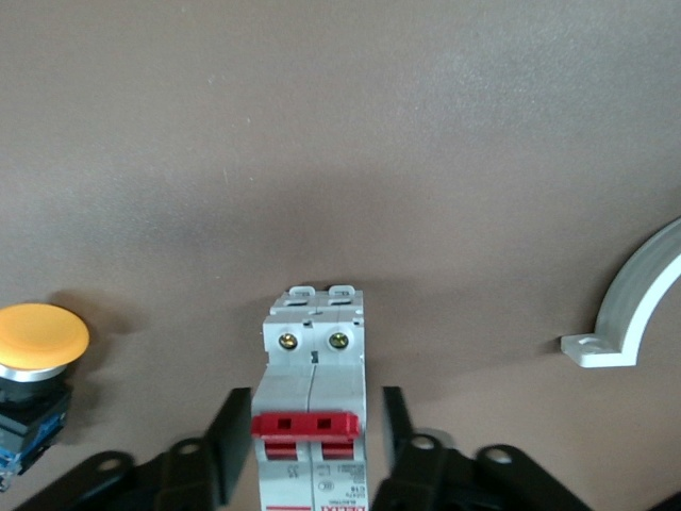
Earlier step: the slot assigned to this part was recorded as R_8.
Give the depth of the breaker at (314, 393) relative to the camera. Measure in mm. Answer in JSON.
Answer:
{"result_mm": 130}
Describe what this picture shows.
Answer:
A white two-pole circuit breaker with a red switch sits between two black gripper fingers on a plain brownish-grey surface, with a yellow push button at the left edge and a curved grey-white piece at the right edge.
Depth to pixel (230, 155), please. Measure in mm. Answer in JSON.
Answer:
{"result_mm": 170}
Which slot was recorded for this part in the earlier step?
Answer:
The recorded slot was R_8.
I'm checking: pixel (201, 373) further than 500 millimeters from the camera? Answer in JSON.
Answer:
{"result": false}
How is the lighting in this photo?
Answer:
The lighting is soft and somewhat dim, with gentle shadows around the objects.
